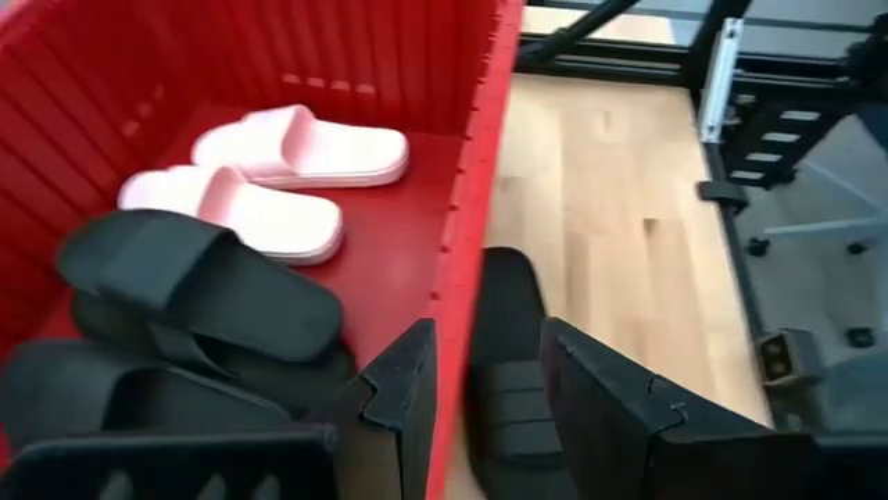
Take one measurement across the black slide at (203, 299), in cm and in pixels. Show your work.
Actual size: about 26.0 cm
Edge pixels: (63, 248), (350, 354)
Size in the image = sqrt((350 - 63)^2 + (354 - 248)^2) = 306 px
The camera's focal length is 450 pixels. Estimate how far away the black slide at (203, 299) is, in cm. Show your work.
Distance from the camera = focal length * actual size / size in the image = 450 * 26.0 / 306 = 38.2 cm
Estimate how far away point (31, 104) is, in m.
0.407
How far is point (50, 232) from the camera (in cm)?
43.6
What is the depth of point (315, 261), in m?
0.472
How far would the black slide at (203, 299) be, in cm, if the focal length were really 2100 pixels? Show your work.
Distance from the camera = focal length * actual size / size in the image = 2100 * 26.0 / 306 = 178.4 cm
